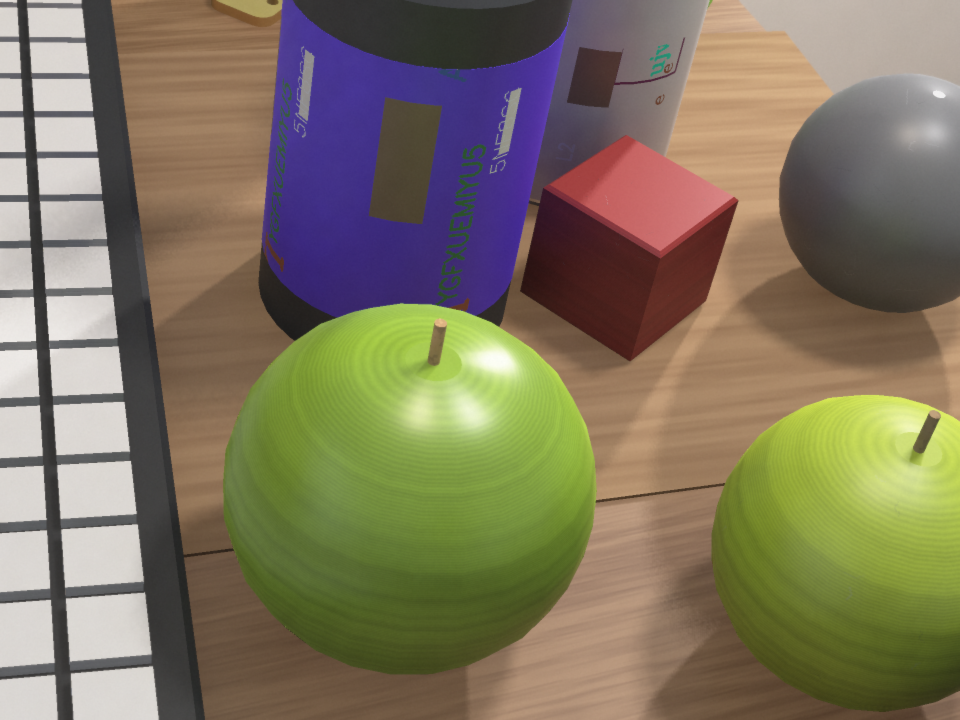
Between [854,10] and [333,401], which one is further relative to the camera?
[854,10]

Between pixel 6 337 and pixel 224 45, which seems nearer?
pixel 6 337

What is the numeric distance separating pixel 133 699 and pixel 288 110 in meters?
0.146

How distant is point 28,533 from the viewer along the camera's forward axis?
1.165ft

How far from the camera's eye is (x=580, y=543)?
341 mm

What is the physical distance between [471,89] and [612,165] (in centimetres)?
8.3

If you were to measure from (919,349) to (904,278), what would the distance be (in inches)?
1.32

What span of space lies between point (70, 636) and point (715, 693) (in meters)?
0.141

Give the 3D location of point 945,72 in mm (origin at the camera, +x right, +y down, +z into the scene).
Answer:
(495, -306, 1782)

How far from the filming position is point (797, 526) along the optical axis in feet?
1.125

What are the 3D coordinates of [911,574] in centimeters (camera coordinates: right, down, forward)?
(8.6, 4.3, 33.5)

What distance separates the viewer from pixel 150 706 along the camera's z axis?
1.077 feet

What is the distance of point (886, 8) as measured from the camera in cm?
168.3

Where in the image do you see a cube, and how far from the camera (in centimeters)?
(626,245), 43.1 centimeters

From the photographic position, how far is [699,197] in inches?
17.57

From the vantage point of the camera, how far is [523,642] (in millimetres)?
376

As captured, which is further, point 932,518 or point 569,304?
point 569,304

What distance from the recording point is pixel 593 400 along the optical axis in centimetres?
43.7
